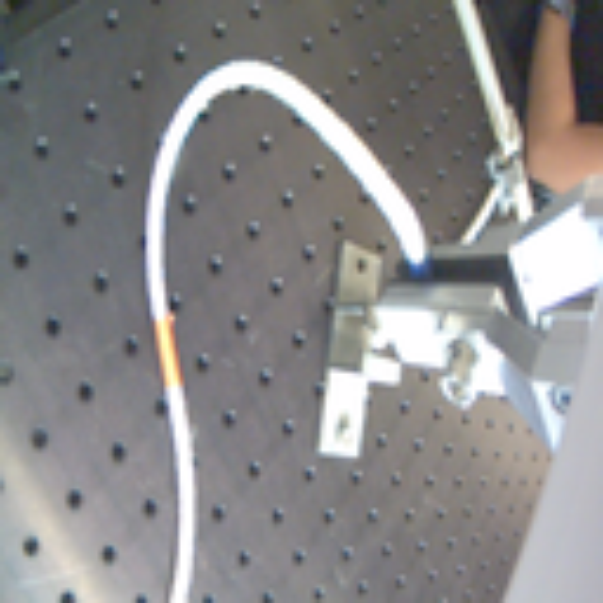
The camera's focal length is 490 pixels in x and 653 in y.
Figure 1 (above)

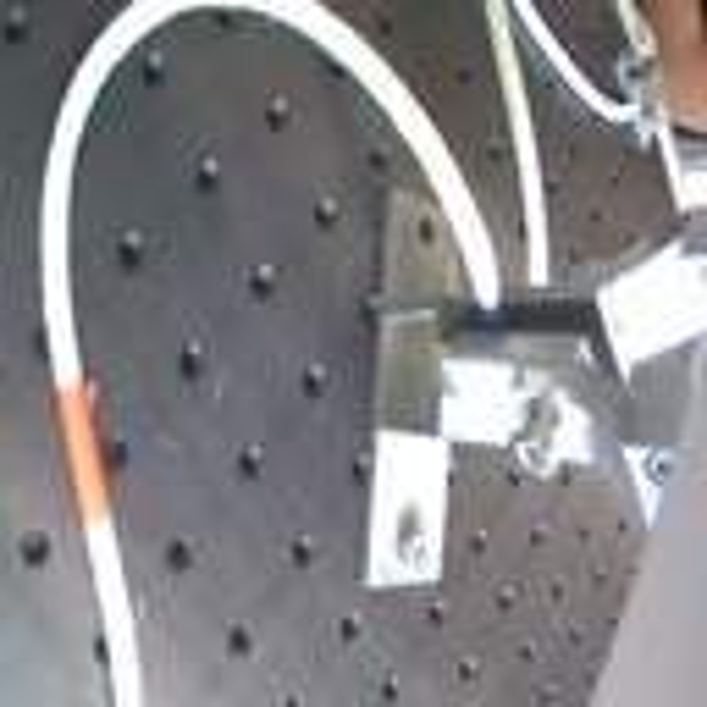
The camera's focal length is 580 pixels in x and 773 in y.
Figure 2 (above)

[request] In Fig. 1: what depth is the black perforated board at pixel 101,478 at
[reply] It's 8 inches away.
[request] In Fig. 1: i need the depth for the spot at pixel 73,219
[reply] 8 inches, roughly.
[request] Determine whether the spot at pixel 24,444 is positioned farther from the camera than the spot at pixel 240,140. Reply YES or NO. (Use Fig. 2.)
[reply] NO
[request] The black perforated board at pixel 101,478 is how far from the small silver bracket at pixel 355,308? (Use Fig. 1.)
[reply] About 6 inches.
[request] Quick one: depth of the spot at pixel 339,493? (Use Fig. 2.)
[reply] Around 6 inches.
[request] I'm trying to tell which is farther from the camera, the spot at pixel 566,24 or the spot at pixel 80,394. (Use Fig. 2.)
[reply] The spot at pixel 566,24, it's more distant.
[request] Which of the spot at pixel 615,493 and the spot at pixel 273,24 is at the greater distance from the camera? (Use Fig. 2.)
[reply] That would be the spot at pixel 615,493.
